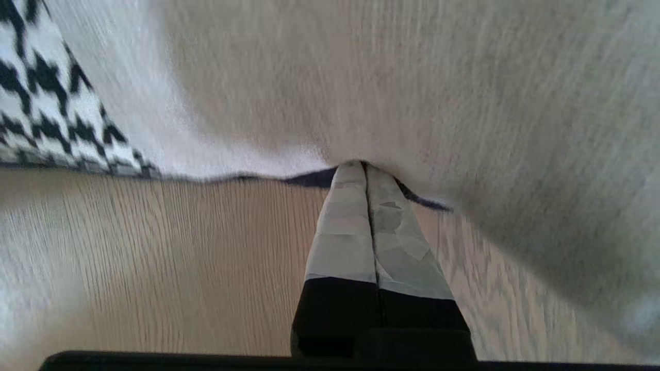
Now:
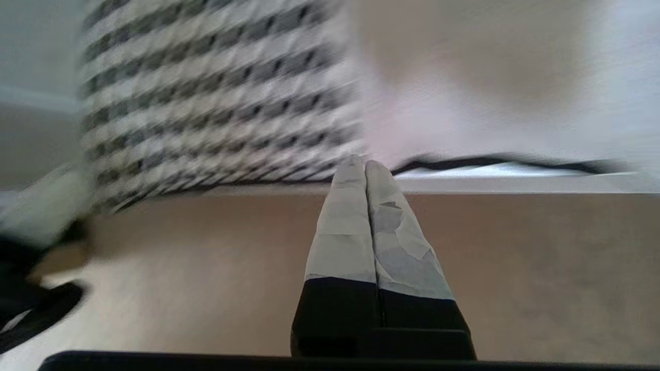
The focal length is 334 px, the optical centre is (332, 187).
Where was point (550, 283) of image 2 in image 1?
[453, 230]
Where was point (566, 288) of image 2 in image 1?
[469, 234]
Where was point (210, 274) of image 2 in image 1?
[76, 237]
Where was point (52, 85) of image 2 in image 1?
out of view
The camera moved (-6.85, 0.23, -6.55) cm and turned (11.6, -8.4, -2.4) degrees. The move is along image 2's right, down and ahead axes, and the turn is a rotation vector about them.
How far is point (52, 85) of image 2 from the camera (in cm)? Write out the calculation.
In image 1: out of view, so can't triangulate
Depth: about 37.3 cm
